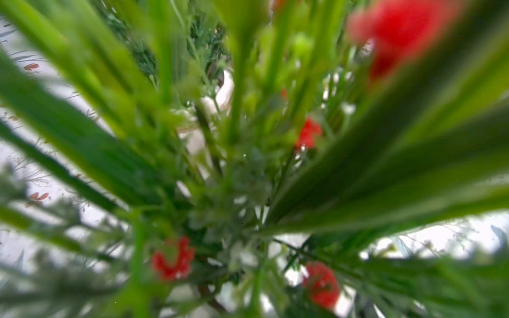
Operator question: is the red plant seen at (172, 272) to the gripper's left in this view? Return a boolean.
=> true
